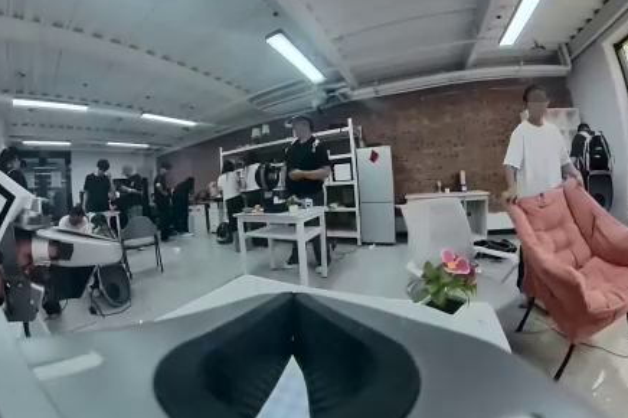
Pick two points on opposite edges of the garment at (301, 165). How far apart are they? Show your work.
Actual span ~ 40.4 cm
Opposite edges: (286, 164), (322, 168)
Span in pixels = sqrt((322 - 286)**2 + (168 - 164)**2) = 36 px
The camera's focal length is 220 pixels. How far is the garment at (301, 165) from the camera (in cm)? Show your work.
Depth = focal length * actual span / span in pixels = 220 * 40.4 / 36 = 246.9 cm
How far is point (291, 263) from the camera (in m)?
2.59
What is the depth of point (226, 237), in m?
3.99
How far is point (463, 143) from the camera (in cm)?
301.0
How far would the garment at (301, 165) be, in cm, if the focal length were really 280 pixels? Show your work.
Depth = focal length * actual span / span in pixels = 280 * 40.4 / 36 = 314.2 cm
